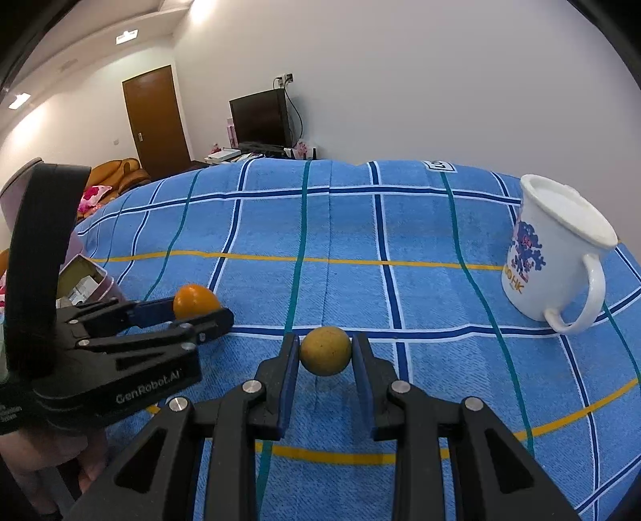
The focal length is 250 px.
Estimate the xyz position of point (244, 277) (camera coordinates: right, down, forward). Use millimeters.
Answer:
(-70, 1, 210)

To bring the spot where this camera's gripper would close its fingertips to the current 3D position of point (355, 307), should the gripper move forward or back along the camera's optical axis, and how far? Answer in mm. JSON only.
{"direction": "forward", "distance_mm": 48}

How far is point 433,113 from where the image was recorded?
0.850m

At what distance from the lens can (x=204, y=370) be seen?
14.5 cm

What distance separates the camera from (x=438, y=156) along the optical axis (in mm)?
961

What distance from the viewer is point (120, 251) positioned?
260 millimetres

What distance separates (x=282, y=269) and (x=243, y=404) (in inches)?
6.02

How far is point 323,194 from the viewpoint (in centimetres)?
24.1

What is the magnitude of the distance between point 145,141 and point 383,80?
150.58 inches

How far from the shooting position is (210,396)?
0.131 metres

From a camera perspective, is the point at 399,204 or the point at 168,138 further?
the point at 168,138

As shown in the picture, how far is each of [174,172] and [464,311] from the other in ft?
14.952

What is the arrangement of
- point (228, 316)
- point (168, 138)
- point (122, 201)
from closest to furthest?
1. point (228, 316)
2. point (122, 201)
3. point (168, 138)

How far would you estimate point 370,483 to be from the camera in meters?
0.090

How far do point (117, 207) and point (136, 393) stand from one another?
1.281ft

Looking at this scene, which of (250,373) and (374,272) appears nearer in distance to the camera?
(250,373)

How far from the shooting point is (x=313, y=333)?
0.386 feet

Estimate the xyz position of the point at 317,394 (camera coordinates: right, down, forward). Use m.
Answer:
(-0.004, 0.068, 0.132)

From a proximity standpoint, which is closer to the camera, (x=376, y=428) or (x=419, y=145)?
(x=376, y=428)

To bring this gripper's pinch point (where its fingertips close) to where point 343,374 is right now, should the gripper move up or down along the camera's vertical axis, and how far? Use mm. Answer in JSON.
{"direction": "down", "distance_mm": 22}

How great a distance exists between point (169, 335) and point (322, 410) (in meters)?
0.093

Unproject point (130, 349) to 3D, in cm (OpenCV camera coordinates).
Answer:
(-9.4, 3.6, 8.9)

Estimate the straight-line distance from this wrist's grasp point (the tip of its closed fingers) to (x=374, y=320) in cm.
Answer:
5.2

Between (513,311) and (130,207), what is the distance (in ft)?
1.619

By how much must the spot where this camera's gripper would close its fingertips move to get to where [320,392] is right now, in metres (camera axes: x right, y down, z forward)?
(-0.003, 0.031, 0.003)

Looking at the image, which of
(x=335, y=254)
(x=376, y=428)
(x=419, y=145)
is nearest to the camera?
(x=376, y=428)

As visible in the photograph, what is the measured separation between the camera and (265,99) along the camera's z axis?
1357 mm
